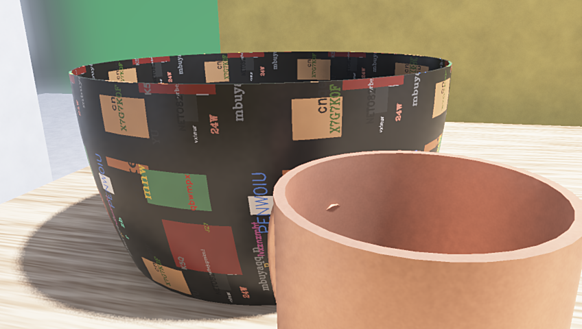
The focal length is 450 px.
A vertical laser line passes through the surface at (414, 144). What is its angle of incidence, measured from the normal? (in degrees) 85 degrees
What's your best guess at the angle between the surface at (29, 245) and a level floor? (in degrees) 0 degrees
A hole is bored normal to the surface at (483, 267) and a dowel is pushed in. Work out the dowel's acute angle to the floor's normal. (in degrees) 90 degrees
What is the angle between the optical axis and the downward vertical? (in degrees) 73 degrees
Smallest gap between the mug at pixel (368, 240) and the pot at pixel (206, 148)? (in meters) 0.021 meters
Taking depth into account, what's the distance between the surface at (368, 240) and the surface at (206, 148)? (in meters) 0.084 meters
